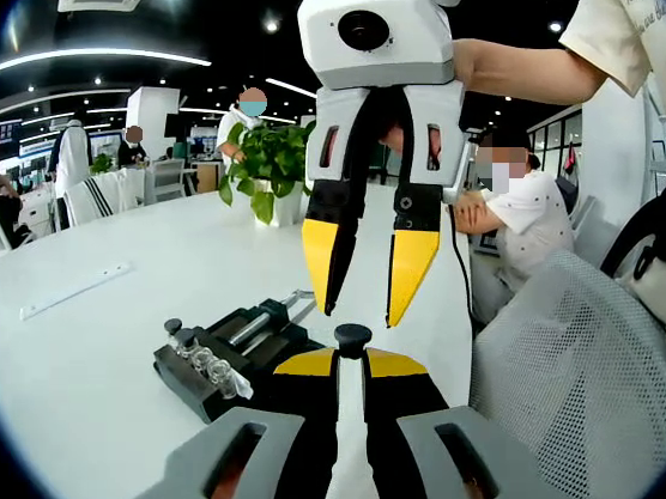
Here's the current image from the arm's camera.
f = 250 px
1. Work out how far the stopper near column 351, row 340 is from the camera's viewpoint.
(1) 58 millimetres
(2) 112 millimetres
(2)
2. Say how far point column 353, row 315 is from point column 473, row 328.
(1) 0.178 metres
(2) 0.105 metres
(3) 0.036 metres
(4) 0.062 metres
(1)
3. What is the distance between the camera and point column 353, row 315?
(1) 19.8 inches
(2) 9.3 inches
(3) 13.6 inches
(3)
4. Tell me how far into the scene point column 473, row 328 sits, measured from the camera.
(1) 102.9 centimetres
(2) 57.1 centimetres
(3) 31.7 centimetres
(3)
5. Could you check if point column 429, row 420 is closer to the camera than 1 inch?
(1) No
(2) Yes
(1)
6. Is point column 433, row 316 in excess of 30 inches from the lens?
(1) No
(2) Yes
(1)
